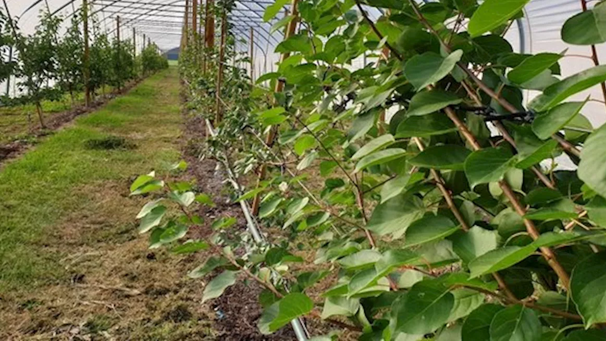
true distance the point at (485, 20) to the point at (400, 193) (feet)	2
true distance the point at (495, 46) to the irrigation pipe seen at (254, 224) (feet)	9
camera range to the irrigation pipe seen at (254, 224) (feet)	14
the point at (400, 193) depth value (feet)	6
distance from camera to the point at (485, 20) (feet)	6
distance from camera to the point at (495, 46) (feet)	6
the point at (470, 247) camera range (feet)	6
